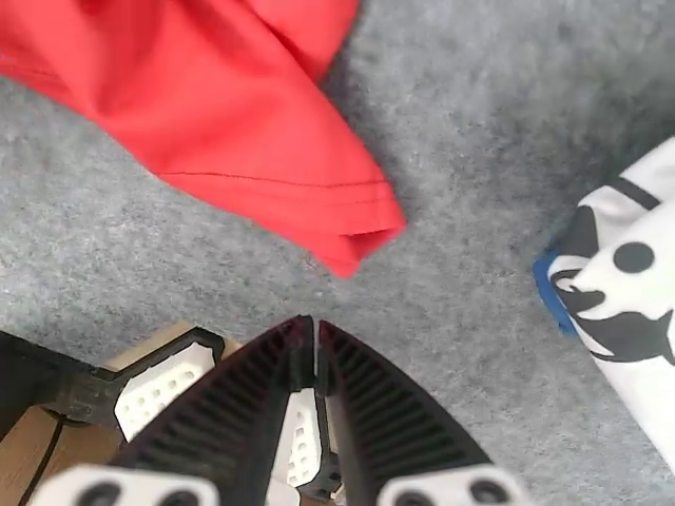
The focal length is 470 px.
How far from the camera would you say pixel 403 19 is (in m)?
0.16

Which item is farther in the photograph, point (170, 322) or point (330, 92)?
point (170, 322)

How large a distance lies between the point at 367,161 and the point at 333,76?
0.03 m

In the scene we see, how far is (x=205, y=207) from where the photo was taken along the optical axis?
200mm

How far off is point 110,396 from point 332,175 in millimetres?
179

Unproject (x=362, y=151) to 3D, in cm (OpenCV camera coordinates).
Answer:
(0.5, -3.7, 17.2)

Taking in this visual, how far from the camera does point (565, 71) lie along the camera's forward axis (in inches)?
6.63

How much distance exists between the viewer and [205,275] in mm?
216

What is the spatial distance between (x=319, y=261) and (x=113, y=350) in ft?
0.39

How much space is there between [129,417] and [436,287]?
164mm

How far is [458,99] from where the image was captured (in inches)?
6.89

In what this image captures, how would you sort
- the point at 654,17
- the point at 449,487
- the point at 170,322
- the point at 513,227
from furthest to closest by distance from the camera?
the point at 170,322
the point at 513,227
the point at 654,17
the point at 449,487

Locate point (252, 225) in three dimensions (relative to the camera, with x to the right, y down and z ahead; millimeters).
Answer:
(-41, -12, 203)

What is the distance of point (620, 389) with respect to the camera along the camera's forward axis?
166 millimetres

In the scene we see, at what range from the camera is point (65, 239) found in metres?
0.21

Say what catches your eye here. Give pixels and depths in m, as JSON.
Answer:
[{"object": "white shirt", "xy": [633, 274], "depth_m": 0.139}, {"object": "red shirt", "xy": [265, 138], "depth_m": 0.168}]

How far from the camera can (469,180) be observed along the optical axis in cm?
19.0

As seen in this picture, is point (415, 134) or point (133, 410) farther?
point (133, 410)
